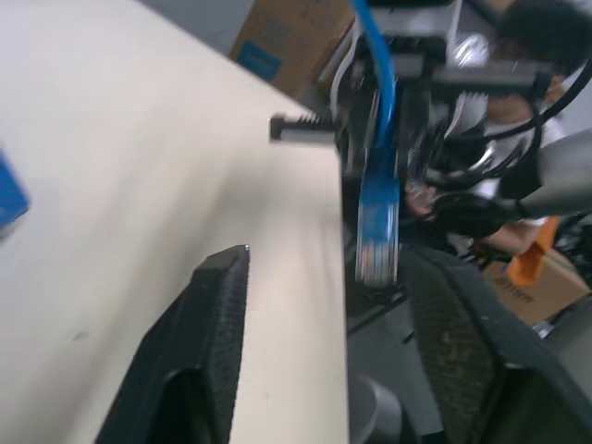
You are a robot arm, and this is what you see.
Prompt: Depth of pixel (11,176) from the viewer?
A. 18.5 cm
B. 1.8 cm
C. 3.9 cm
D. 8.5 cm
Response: A

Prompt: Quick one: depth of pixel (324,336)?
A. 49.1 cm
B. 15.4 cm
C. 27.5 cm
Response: C

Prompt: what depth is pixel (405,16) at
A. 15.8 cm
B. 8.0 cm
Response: A

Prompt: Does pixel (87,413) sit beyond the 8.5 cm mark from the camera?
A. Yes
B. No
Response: A

